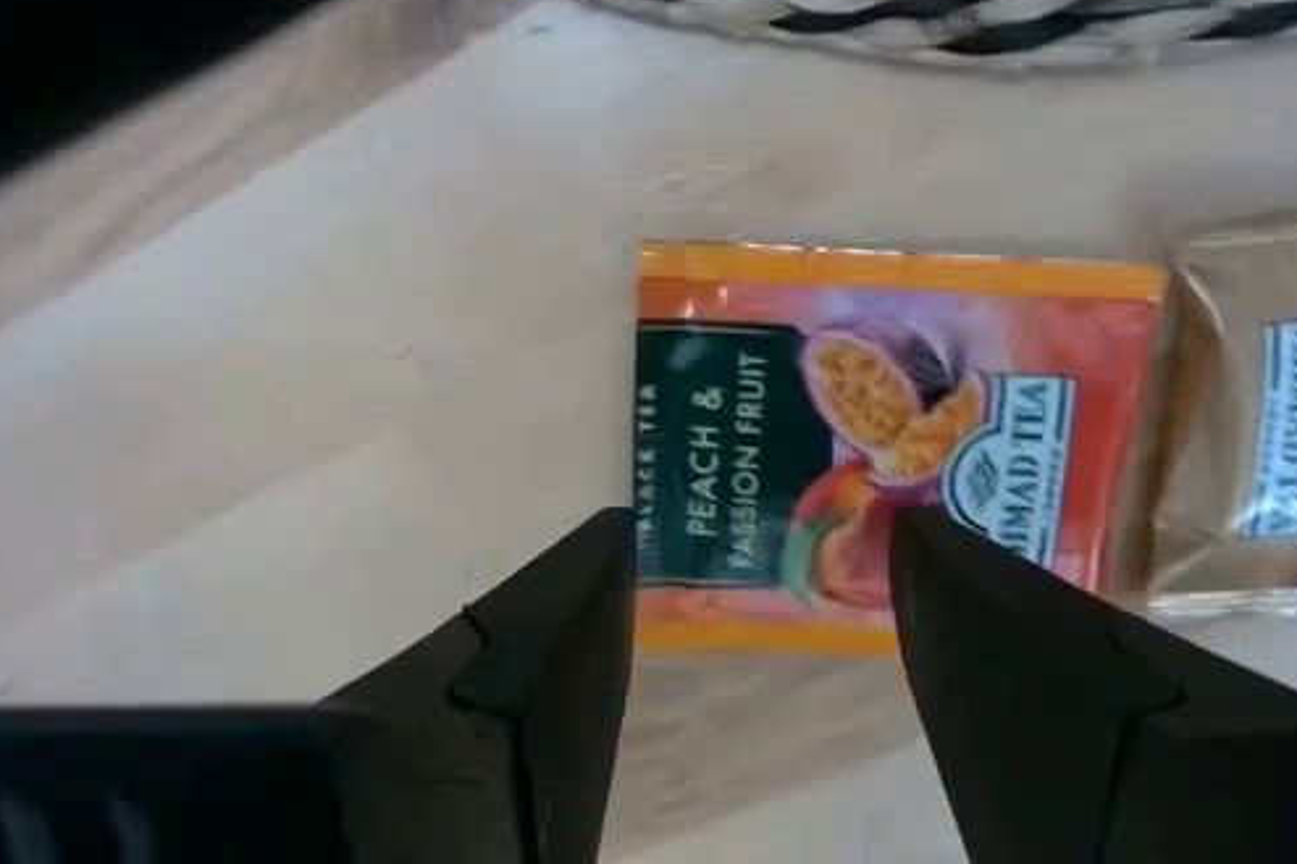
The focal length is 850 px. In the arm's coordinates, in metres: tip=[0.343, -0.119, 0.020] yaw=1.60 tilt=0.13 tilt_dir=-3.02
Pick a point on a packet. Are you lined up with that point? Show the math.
Packet: at (875, 379)
Spot straight below the gripper: (757, 486)
Gap right in the picture ~ 0.018 m
Gap up in the picture ~ 0.017 m
Picture right, in the arm's axes = (cos(yaw), sin(yaw)) = (cos(1.60), sin(1.60)) = (-0.029, 1.000)
Picture up, in the arm's axes = (-sin(yaw), cos(yaw)) = (-1.000, -0.029)
Move = gap right * picture right + gap up * picture up = 0.018 * (-0.029, 1.000) + 0.017 * (-1.000, -0.029) = (-0.018, 0.018) m
Target = tip + move = (0.343, -0.119) + (-0.018, 0.018) = (0.325, -0.101) m
Distance to move = sqrt((-0.018)**2 + 0.018**2) = 0.025 m
Lined up (within 0.02 m)? 0.025 >= 0.02, so no
